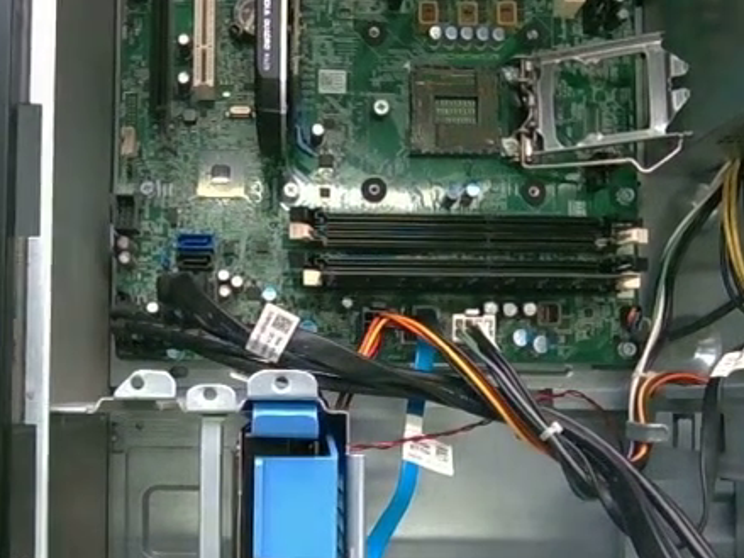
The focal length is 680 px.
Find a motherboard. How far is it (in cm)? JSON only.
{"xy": [338, 131], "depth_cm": 31.3}
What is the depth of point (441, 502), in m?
0.326
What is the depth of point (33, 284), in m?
0.159
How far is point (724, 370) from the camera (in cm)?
24.7
